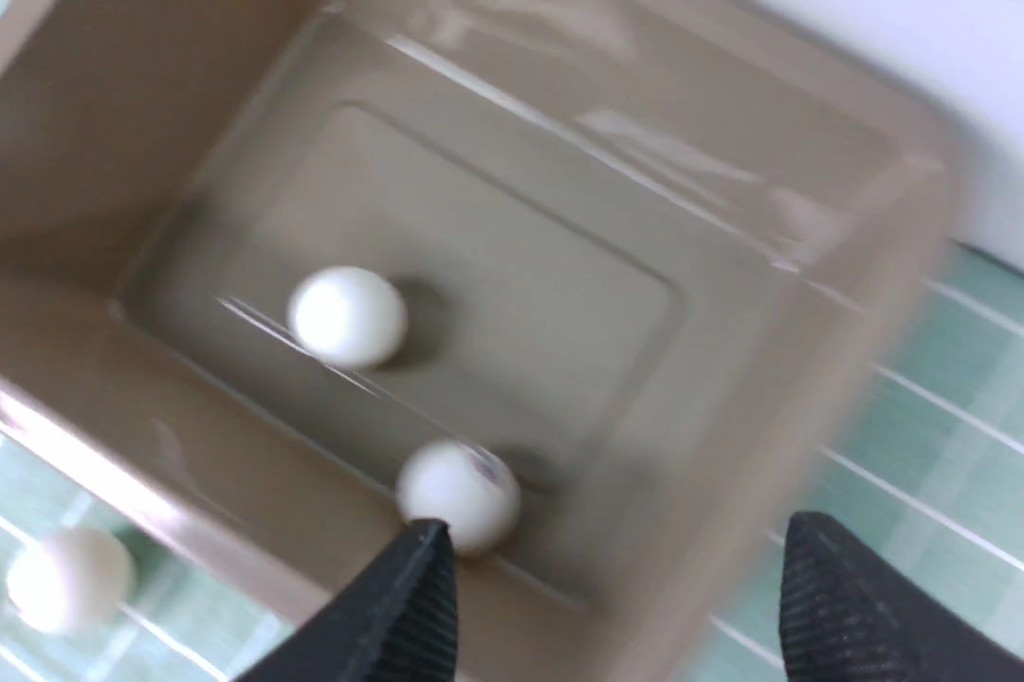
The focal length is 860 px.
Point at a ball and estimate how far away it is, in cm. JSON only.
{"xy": [347, 318], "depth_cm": 31.0}
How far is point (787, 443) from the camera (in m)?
0.25
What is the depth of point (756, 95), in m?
0.28
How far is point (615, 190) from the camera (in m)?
0.34
